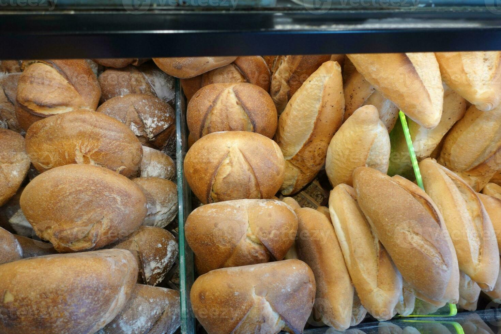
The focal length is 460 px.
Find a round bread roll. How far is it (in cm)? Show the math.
Location: (82, 207)
Opposite edges: (20, 204), (146, 208)
Size in the image = √((146 - 20)² + (208 - 204)²) = 126 px
True size ≈ 19.7 cm
Depth = focal length × true size / size in the image = 460 × 19.7 / 126 = 71.9 cm
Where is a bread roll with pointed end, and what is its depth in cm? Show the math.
Location: (364, 256)
Opposite edges: (336, 186), (390, 318)
Size in the image = √((390 - 336)² + (318 - 186)²) = 143 px
True size ≈ 23.5 cm
Depth = focal length × true size / size in the image = 460 × 23.5 / 143 = 75.6 cm
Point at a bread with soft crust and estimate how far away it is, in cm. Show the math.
Location: (310, 125)
Opposite edges: (288, 194), (330, 61)
Size in the image = √((330 - 288)² + (194 - 61)²) = 139 px
True size ≈ 27.4 cm
Depth = focal length × true size / size in the image = 460 × 27.4 / 139 = 90.7 cm
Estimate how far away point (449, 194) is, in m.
0.814
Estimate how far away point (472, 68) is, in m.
0.789
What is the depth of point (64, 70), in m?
0.894
